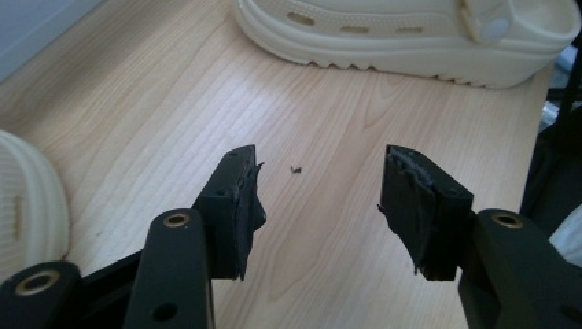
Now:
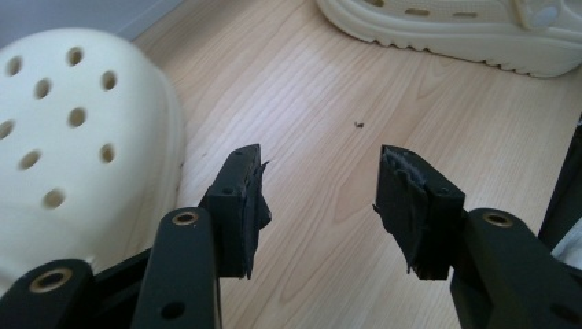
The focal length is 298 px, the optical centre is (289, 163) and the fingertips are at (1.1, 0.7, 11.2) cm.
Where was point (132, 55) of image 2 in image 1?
out of view
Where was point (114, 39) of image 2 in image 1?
out of view
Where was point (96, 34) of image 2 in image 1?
out of view
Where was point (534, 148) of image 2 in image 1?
[494, 172]
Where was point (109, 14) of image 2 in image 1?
out of view
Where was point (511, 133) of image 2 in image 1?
[469, 158]
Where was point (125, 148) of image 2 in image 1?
out of view
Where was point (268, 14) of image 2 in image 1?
[180, 38]
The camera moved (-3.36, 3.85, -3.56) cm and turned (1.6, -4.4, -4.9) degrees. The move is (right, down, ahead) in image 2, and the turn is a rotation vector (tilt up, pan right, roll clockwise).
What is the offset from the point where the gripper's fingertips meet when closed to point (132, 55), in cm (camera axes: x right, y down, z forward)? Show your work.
In image 1: out of view, so can't triangulate
Estimated depth: about 14.6 cm
Right of the camera: about -7.8 cm
Down from the camera: about -5.4 cm
Offset = (right, down, depth) - fingertips = (-7.8, -5.4, 14.6) - (1.1, 0.7, 11.2) = (-8.9, -6.1, 3.4) cm
Between the fingers? no
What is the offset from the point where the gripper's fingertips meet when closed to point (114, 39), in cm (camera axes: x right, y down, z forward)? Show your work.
In image 1: out of view, so can't triangulate
Estimated depth: about 14.5 cm
Right of the camera: about -8.6 cm
Down from the camera: about -6.2 cm
Offset = (right, down, depth) - fingertips = (-8.6, -6.2, 14.5) - (1.1, 0.7, 11.2) = (-9.7, -6.9, 3.3) cm
Between the fingers? no
